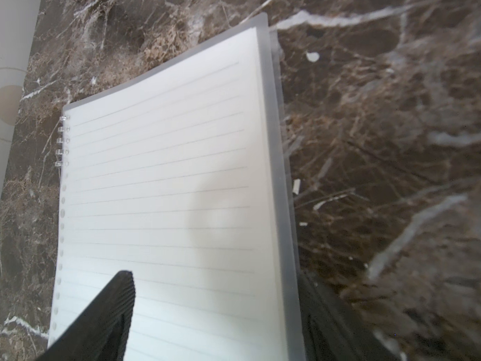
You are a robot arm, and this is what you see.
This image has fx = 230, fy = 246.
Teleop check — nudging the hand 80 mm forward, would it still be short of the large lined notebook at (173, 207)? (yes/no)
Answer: No.
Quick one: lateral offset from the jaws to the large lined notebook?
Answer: 24 mm to the left.
